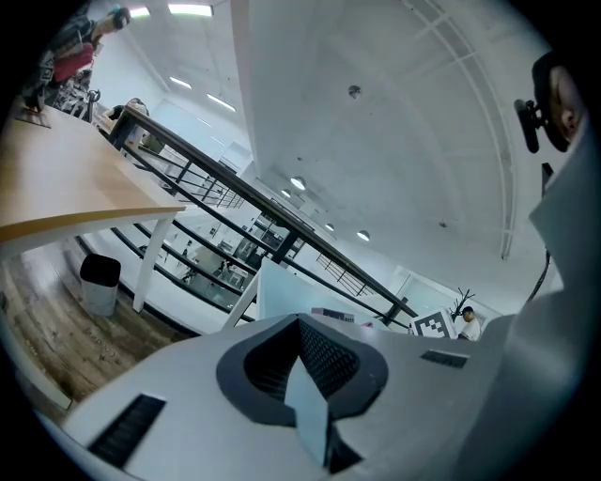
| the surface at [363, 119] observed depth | 2.13 m |
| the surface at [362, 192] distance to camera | 4.00 m |
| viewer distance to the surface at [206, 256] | 4.88 m |
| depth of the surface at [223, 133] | 3.91 m |
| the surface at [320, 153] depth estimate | 3.67 m |
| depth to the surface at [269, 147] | 3.79 m |
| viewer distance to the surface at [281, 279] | 0.64 m |
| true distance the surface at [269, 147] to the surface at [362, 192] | 3.12 m |
